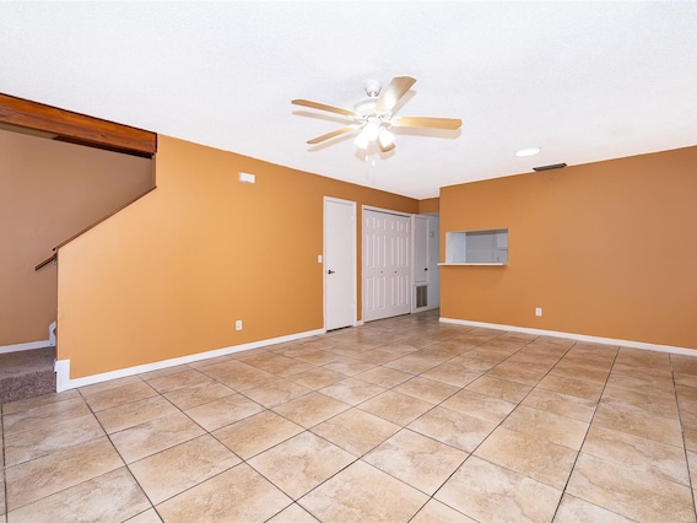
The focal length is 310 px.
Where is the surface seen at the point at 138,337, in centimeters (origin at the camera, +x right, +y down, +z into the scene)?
(-221, 79, 335)

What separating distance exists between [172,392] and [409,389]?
7.01 feet

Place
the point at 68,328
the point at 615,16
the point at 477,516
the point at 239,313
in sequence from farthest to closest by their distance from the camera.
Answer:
the point at 239,313 > the point at 68,328 > the point at 615,16 > the point at 477,516

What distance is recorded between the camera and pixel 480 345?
427 cm

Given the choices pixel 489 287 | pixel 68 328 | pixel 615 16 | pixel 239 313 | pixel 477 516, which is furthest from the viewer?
pixel 489 287

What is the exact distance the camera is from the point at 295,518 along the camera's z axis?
144 centimetres

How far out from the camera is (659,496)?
154cm

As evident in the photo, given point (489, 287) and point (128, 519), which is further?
point (489, 287)

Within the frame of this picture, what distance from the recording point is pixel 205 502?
1.55 metres

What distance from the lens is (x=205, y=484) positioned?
1.68 meters

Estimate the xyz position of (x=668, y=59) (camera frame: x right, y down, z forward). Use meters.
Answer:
(2.14, -1.35, 2.06)

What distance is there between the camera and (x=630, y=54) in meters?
2.01

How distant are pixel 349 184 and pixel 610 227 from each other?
12.8 feet

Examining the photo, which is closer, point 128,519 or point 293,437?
point 128,519

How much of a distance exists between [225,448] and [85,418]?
1285 millimetres

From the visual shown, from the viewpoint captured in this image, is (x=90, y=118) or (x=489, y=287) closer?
(x=90, y=118)

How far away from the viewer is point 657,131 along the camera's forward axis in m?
3.30

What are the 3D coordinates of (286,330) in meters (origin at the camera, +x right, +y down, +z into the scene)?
(-0.91, 1.02, 4.64)

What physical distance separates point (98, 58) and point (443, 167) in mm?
3972

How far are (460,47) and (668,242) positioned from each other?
3945 millimetres

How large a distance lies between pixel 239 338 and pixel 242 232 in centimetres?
138

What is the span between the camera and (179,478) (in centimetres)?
173

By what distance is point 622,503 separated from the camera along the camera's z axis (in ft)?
4.90
